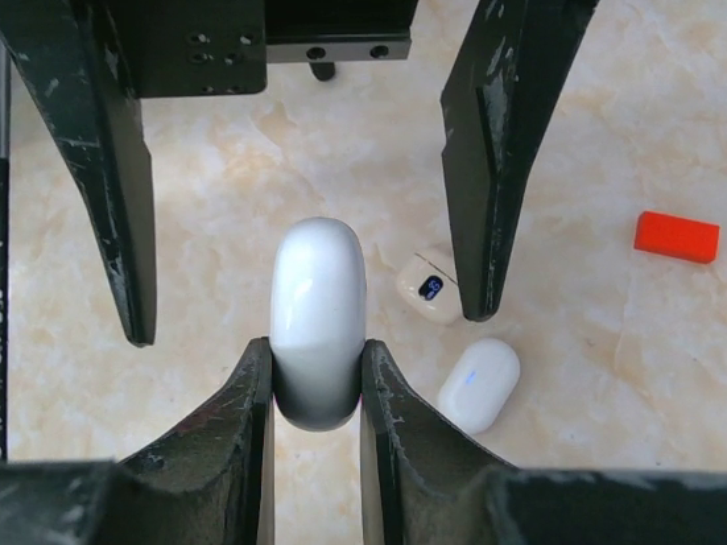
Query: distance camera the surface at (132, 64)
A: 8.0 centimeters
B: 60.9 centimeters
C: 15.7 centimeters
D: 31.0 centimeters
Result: C
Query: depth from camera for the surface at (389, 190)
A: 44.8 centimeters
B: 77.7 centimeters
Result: A
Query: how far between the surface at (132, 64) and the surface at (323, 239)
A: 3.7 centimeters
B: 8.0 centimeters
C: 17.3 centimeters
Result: B
